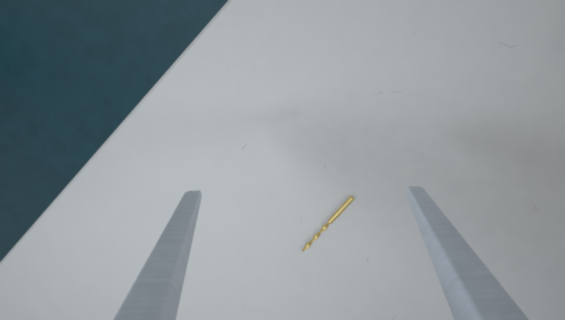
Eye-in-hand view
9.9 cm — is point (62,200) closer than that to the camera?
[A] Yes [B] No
B
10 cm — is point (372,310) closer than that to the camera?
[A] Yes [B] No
B
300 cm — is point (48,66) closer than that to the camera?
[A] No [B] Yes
B
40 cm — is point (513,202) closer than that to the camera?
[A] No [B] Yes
B
